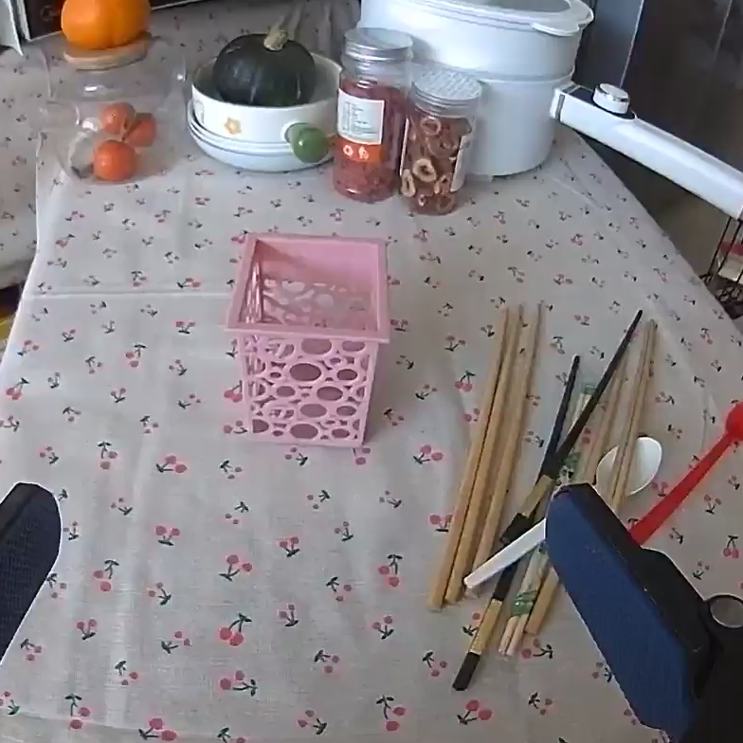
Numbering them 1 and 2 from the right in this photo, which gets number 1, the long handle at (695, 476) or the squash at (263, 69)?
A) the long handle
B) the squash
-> A) the long handle
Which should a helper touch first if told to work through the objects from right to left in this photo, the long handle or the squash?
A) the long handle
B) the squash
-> A) the long handle
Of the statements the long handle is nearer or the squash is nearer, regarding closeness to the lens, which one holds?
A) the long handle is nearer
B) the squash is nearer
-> A) the long handle is nearer
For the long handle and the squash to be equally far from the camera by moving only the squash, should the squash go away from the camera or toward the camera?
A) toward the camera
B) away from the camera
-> A) toward the camera
